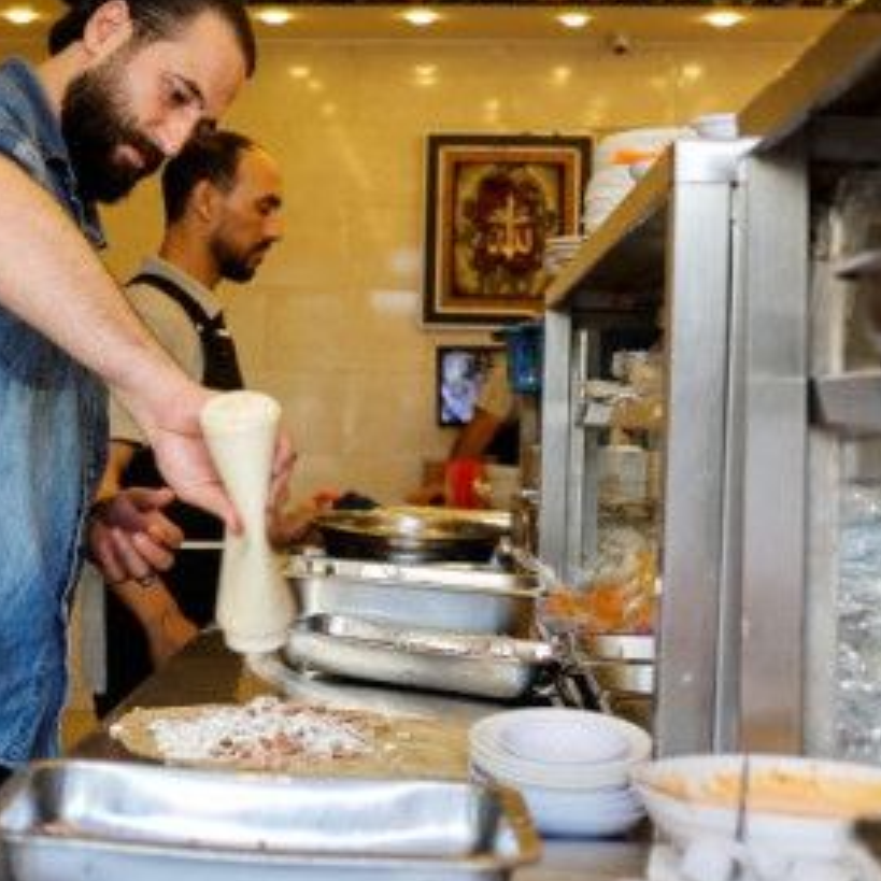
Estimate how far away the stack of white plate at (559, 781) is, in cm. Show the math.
Endpoints: (468, 757), (650, 757)
Actual size ~ 16.2 cm
Size in the image = 650 - 468 = 182 px
Focal length ~ 1920 px
Distance = focal length * actual size / size in the image = 1920 * 16.2 / 182 = 170.9 cm
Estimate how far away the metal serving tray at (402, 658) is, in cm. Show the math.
Endpoints: (287, 640), (547, 673)
Actual size ~ 34.8 cm
Size in the image = sqrt((547 - 287)**2 + (673 - 640)**2) = 262 px
Distance = focal length * actual size / size in the image = 1920 * 34.8 / 262 = 255.0 cm
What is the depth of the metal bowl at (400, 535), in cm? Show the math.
Endpoints: (315, 532), (509, 535)
Actual size ~ 38.5 cm
Size in the image = sqrt((509 - 315)**2 + (535 - 532)**2) = 194 px
Distance = focal length * actual size / size in the image = 1920 * 38.5 / 194 = 381.0 cm
